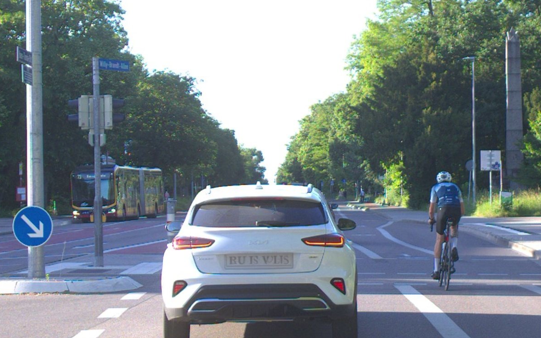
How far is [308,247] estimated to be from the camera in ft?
44.0

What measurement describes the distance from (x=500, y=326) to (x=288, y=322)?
327 centimetres

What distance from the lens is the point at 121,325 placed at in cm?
1639

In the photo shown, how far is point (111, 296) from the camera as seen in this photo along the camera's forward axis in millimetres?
20901

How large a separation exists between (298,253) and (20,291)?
30.4ft

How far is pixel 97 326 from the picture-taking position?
54.2 ft

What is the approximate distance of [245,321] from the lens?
13.5 meters

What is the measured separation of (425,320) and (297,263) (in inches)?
140

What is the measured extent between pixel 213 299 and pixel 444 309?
16.5 ft

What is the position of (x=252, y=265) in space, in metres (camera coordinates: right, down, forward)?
(-0.16, 0.83, 13.41)

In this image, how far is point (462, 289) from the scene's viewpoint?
21.6 metres

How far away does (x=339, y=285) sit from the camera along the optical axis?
13.5m

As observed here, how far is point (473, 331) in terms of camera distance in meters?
15.5

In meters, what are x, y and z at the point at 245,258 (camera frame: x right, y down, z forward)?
(-0.22, 0.76, 13.41)

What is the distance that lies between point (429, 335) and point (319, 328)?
1.59 metres

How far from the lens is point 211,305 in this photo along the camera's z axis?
1339 cm

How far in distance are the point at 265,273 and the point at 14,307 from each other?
6579 millimetres

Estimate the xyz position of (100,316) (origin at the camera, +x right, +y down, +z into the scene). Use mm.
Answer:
(-1930, 1660, 17706)
